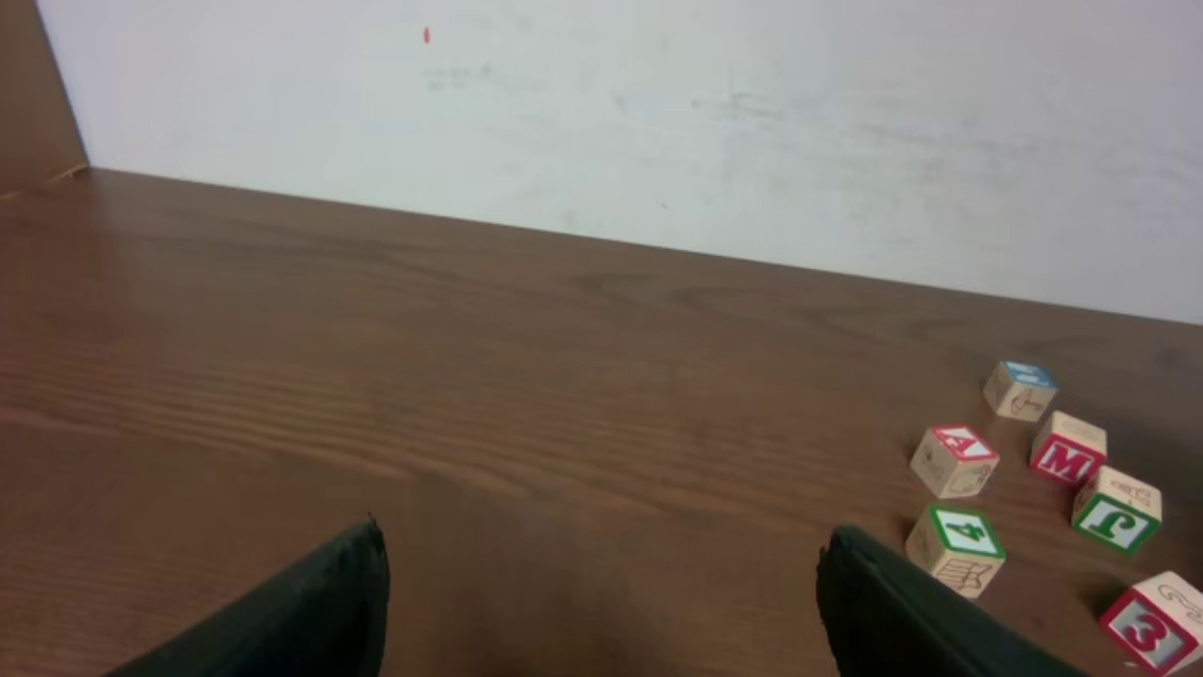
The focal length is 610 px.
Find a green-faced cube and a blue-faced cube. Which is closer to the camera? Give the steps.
Green-faced cube: at (1117, 504), depth ≈ 32.9 cm
Blue-faced cube: at (1021, 386), depth ≈ 41.9 cm
Comparison: 32.9 < 41.9
Closer to the camera: green-faced cube
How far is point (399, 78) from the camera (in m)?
0.55
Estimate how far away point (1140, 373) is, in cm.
51.3
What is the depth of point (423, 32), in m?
0.53
